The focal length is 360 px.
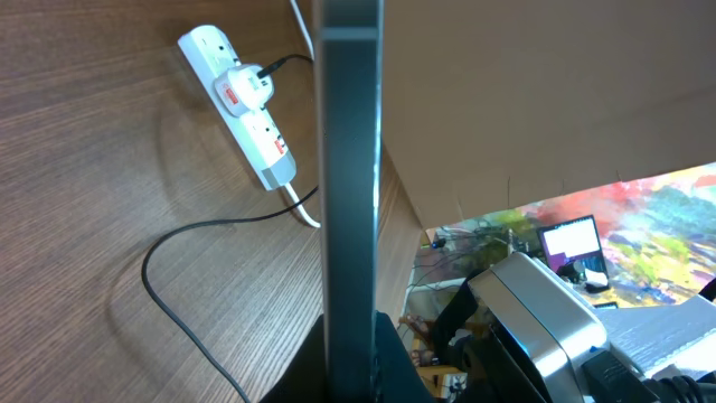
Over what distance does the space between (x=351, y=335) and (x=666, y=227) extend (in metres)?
2.810

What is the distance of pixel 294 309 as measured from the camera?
1.508 ft

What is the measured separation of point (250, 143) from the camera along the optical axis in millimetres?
439

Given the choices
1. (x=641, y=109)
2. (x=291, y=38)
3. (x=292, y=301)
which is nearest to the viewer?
(x=292, y=301)

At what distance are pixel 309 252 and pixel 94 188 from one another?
0.275 m

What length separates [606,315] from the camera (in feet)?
0.347

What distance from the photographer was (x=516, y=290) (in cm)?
11.8

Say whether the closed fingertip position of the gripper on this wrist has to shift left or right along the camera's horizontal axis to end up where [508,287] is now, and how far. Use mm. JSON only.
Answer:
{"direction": "right", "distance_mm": 51}

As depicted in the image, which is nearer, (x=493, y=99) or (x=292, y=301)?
(x=292, y=301)

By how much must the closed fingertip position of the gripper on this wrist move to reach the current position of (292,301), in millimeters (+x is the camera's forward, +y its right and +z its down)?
(364, -83, 92)

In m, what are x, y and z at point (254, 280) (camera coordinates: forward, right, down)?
(0.414, -0.119, 0.089)

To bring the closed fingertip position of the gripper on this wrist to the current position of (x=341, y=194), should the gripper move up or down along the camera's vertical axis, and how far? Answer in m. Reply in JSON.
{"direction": "up", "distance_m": 0.035}

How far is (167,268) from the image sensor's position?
0.330 metres

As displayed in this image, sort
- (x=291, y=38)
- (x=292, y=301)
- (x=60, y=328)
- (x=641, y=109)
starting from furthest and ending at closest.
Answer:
1. (x=641, y=109)
2. (x=291, y=38)
3. (x=292, y=301)
4. (x=60, y=328)

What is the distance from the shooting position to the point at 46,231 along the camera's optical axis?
25.9 centimetres

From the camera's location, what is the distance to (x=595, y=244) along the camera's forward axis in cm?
222.9

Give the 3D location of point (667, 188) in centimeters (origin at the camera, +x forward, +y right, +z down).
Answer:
(207.8, 178.8, -8.1)

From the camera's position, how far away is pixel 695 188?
2034mm

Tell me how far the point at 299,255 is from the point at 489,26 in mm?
539

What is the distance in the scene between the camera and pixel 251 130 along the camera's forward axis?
434 mm

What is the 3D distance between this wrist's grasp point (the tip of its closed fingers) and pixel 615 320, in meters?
0.076

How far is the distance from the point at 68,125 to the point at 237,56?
22.2cm

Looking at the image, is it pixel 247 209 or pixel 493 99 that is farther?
pixel 493 99

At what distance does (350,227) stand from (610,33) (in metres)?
0.773

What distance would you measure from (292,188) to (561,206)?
2265mm

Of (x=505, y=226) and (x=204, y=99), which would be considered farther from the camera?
(x=505, y=226)

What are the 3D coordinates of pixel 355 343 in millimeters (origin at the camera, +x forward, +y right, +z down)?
(63, -1, 25)
